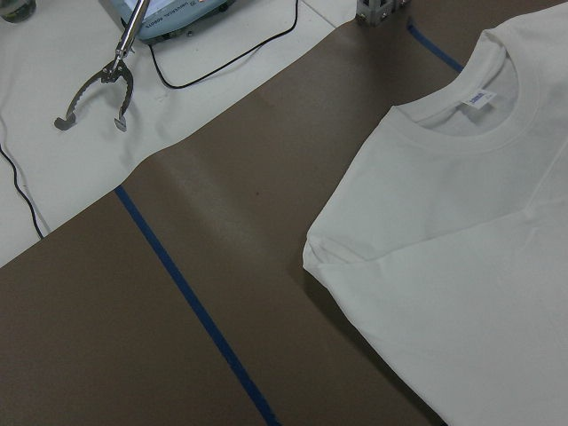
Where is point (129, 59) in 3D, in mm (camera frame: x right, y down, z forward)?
(-261, -262, 695)

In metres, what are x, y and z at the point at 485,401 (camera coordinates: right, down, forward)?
(0.168, 0.156, 0.345)

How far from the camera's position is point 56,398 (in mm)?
397

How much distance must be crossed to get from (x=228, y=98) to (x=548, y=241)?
466mm

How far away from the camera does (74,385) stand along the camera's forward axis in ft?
1.311

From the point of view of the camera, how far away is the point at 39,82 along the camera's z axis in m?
0.702

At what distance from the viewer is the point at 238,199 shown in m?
0.453

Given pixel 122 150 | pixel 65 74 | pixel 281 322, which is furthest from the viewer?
pixel 65 74

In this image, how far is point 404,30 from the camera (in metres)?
0.512

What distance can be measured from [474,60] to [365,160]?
183 millimetres

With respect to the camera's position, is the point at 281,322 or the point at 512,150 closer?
the point at 281,322

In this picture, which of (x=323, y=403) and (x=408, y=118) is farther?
(x=408, y=118)

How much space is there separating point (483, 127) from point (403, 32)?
16.0cm

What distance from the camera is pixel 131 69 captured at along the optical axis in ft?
2.250

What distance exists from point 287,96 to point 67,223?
0.964 feet

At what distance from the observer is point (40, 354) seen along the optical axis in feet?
1.361

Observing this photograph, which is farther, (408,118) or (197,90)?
(197,90)

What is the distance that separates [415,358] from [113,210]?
35.1 centimetres

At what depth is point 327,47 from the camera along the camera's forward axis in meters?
0.517

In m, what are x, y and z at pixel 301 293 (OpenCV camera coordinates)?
(0.017, 0.077, 0.406)

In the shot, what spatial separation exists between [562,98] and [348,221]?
275mm

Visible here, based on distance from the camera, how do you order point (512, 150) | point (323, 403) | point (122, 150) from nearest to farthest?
point (323, 403), point (512, 150), point (122, 150)

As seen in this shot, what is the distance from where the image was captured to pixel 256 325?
40.0 cm
